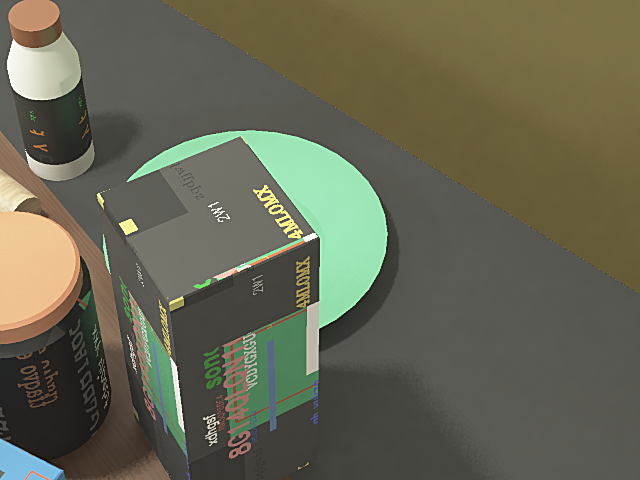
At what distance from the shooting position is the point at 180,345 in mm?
623

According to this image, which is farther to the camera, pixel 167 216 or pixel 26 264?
pixel 26 264

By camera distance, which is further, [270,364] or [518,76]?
[518,76]

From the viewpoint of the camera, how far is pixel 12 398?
0.709 meters

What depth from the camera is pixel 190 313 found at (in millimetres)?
610

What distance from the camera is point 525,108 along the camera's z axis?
111.1 cm

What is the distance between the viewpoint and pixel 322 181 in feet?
2.907

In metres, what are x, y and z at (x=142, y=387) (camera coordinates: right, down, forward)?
(-0.092, 0.077, 0.725)

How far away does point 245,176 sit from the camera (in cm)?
64.6

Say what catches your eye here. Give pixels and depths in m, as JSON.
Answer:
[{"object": "bottle", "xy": [48, 92], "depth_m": 0.842}]

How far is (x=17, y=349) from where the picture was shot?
2.241 ft

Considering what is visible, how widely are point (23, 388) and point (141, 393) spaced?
0.064 meters

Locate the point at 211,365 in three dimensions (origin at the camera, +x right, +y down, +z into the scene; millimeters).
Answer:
(-50, 58, 647)

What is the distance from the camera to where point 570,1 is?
1.009 m

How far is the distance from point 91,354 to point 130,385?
36mm

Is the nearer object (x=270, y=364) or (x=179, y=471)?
(x=270, y=364)

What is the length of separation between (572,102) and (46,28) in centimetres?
43.7

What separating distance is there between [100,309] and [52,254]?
13.8cm
